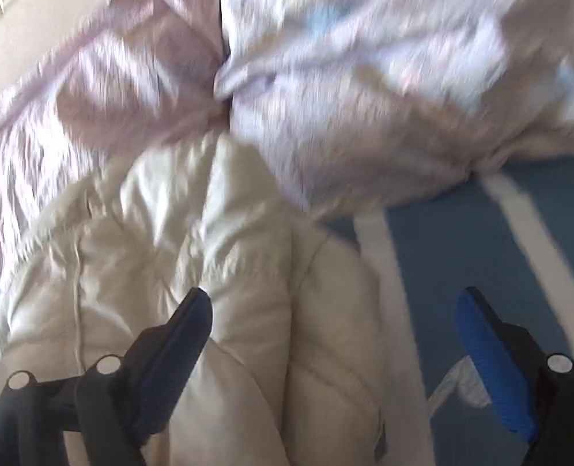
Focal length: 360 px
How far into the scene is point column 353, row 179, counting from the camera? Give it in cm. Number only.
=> 33
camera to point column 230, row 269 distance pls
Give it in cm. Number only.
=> 18
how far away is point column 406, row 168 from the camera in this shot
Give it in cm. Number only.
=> 32
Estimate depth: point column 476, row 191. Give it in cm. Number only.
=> 30
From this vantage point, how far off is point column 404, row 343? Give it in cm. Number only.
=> 23
